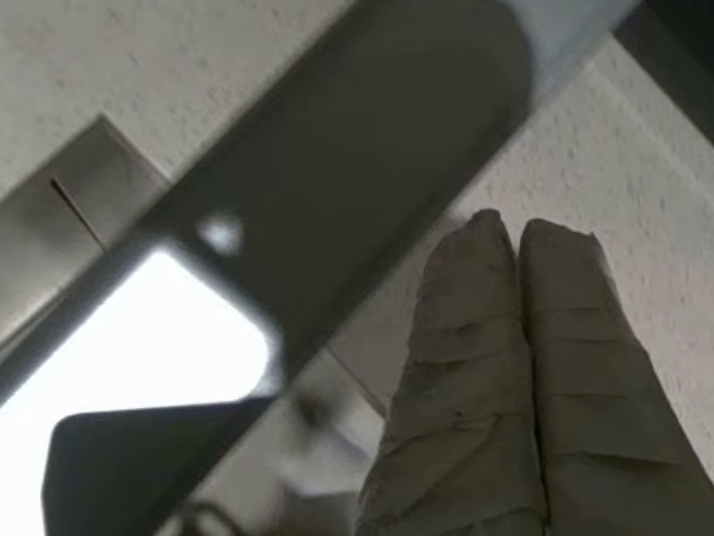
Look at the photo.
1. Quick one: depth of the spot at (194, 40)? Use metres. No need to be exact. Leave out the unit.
0.40
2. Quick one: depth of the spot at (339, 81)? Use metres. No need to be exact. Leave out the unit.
0.14
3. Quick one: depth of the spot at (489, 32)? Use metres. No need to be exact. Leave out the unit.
0.14
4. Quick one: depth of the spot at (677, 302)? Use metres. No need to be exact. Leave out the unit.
0.44
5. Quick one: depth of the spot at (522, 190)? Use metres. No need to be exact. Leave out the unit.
0.42
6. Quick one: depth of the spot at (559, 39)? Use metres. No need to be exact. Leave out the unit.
0.15
